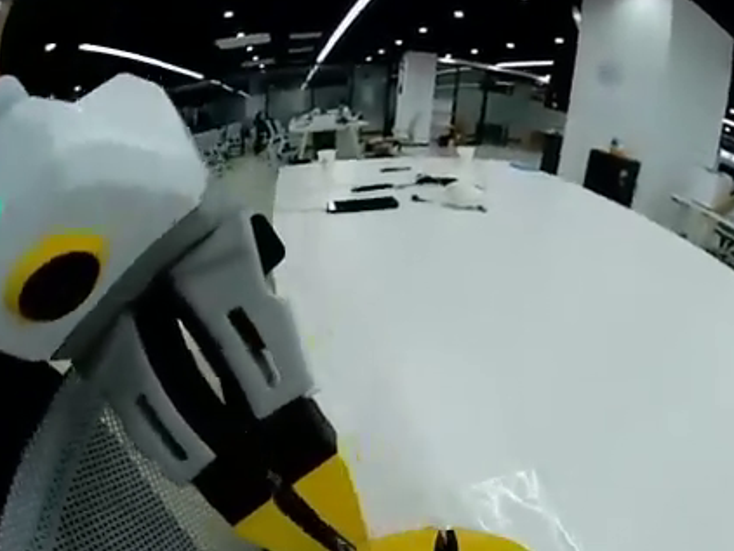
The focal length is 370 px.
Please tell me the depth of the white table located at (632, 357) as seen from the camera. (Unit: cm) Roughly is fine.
36 centimeters.
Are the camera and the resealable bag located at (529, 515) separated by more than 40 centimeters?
No.
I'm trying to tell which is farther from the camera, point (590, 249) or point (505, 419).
Point (590, 249).
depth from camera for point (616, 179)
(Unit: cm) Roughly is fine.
201 centimeters.
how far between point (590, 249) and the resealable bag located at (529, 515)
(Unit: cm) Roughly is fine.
64 centimeters.
